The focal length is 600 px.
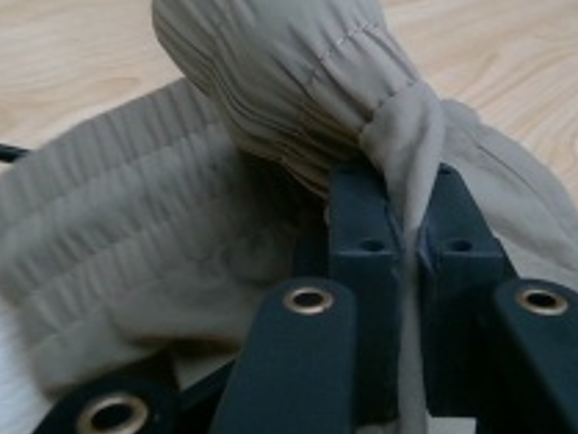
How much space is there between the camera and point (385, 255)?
80mm

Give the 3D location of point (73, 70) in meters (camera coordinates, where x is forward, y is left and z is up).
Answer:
(0.255, 0.090, 0.062)

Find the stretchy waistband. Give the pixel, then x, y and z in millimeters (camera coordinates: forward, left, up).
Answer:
[280,67], at (113, 1, 29)

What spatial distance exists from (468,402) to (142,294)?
0.115 m

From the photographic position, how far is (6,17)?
26.1 centimetres

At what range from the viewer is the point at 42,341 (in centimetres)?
18.1

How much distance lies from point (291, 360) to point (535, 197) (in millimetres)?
225

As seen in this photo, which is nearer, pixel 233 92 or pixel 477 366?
pixel 477 366

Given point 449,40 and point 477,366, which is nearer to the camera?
point 477,366

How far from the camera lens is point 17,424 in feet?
0.596

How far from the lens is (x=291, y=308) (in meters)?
0.073

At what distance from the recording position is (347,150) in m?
0.122

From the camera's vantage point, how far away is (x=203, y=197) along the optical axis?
175mm

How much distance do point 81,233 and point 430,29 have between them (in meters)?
0.244

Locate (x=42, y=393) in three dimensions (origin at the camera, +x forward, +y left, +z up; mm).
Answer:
(187, 72, -52)

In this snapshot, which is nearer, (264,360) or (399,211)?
(264,360)

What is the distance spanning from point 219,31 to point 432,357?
0.253ft

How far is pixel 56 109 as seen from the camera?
24.3 centimetres
